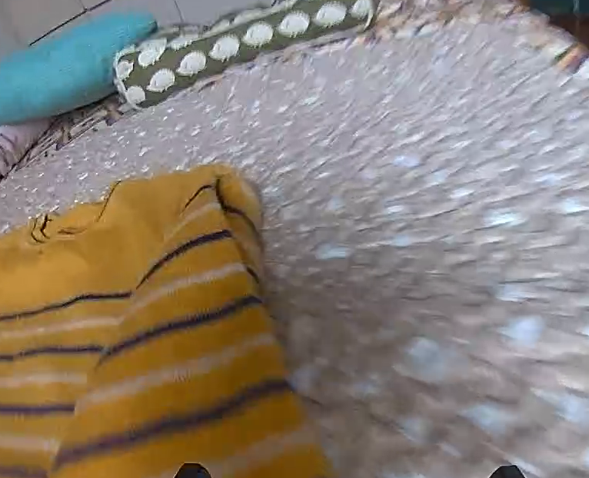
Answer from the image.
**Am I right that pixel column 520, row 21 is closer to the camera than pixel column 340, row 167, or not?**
No.

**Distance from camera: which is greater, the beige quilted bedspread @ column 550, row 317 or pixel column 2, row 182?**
pixel column 2, row 182

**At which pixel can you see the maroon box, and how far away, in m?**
Maroon box not found.

